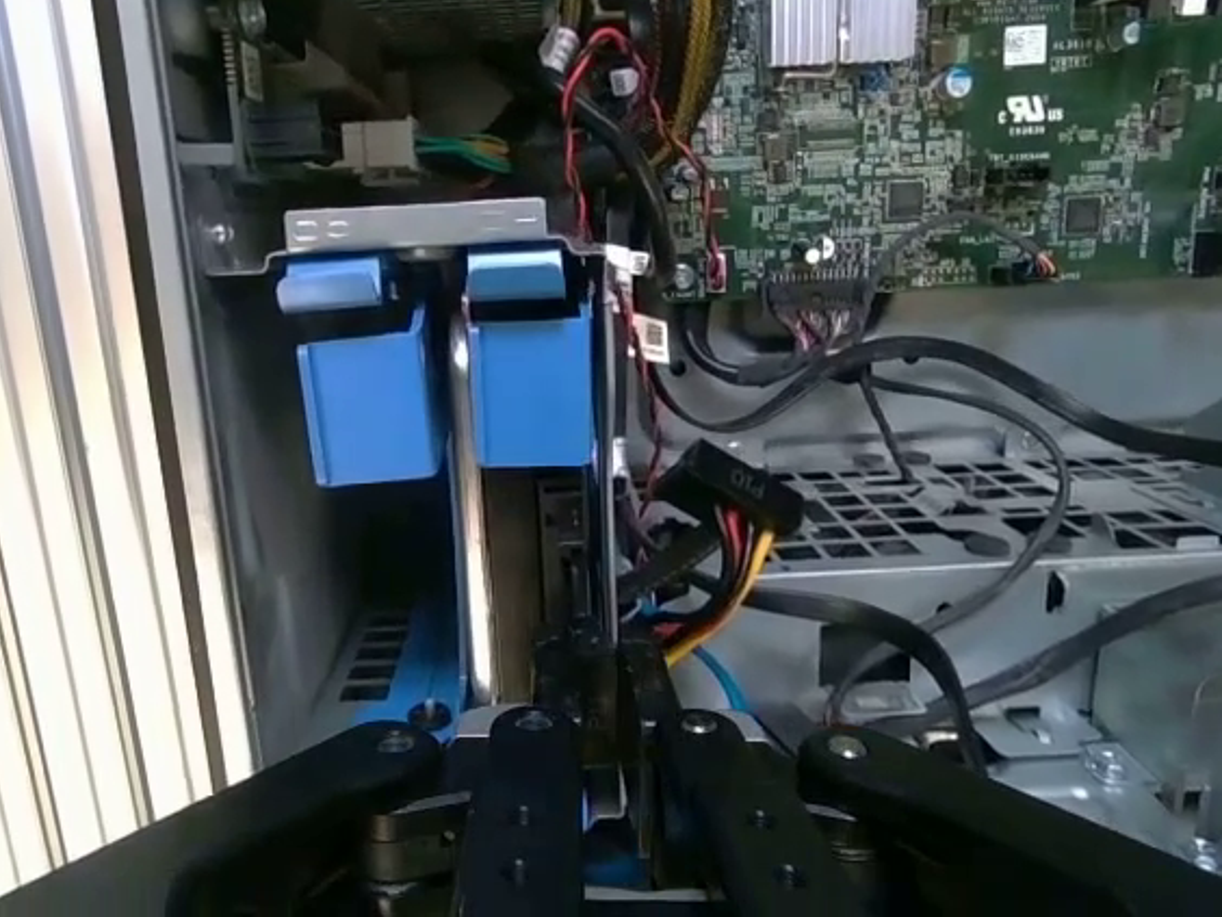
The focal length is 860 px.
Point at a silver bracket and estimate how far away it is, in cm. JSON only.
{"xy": [410, 226], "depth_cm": 14.4}
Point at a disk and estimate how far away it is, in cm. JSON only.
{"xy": [529, 386], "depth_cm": 15.2}
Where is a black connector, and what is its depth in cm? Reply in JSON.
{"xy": [729, 495], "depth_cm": 15.5}
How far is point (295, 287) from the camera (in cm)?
14.1
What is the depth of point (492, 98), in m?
0.269
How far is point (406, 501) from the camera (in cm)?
27.5
